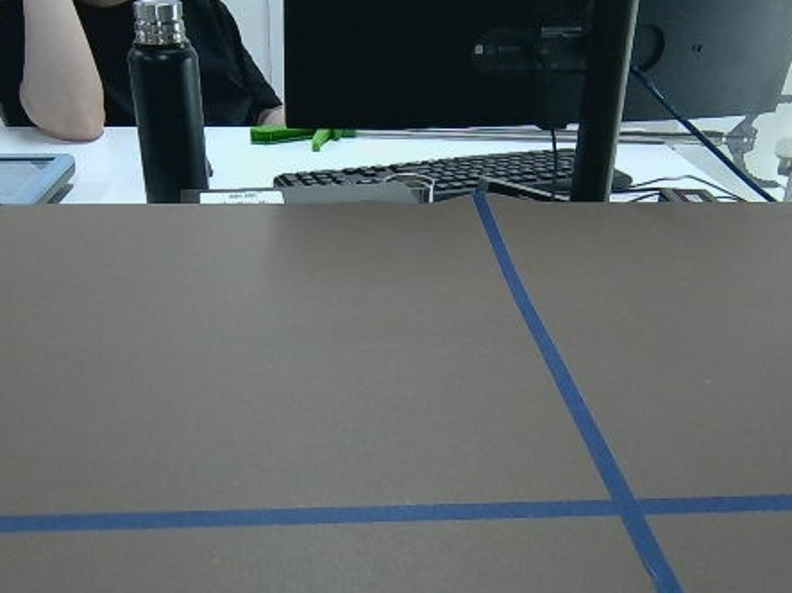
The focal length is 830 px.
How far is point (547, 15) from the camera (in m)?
0.742
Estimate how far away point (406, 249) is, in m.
0.598
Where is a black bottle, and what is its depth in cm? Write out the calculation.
Location: (161, 59)
Opposite edges: (134, 104), (200, 97)
Size in pixels = sqrt((200 - 134)**2 + (104 - 97)**2) = 66 px
Physical size ~ 6.8 cm
Distance from the camera = focal length * physical size / size in pixels = 830 * 6.8 / 66 = 85.5 cm
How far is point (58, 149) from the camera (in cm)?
117.8
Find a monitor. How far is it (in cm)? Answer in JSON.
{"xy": [396, 41], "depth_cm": 73.1}
